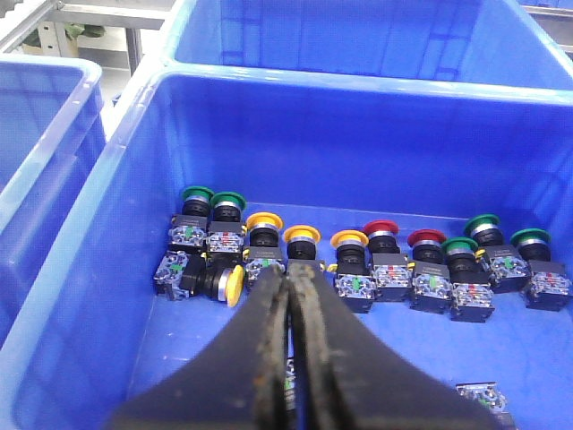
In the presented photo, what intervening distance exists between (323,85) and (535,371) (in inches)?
12.27

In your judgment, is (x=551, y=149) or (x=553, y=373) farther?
(x=551, y=149)

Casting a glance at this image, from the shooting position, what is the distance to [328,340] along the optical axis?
7.5cm

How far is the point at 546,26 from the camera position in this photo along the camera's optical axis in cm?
102.5

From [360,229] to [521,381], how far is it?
7.94 inches

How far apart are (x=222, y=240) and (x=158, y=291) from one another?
74 mm

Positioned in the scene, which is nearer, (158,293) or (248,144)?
(158,293)

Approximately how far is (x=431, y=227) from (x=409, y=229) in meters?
0.027

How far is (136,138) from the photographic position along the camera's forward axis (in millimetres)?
336

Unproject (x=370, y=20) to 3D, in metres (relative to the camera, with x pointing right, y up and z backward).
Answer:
(0.128, 0.269, -0.680)

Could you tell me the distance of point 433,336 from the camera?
404mm

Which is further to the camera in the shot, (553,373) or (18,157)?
(18,157)

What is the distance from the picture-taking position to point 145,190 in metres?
0.361

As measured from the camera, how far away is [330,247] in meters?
0.467

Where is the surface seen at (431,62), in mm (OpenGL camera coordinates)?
(233, 215, -716)

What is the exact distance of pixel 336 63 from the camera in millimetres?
729

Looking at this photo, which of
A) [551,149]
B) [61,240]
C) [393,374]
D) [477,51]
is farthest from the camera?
[477,51]

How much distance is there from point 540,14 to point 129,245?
1.069m

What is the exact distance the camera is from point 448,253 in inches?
17.52

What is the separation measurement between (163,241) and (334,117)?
20.3 cm

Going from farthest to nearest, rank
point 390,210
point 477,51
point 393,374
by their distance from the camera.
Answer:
point 477,51, point 390,210, point 393,374

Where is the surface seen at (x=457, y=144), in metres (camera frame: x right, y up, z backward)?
(0.169, 0.050, -0.438)

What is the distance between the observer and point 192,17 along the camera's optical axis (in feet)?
1.678
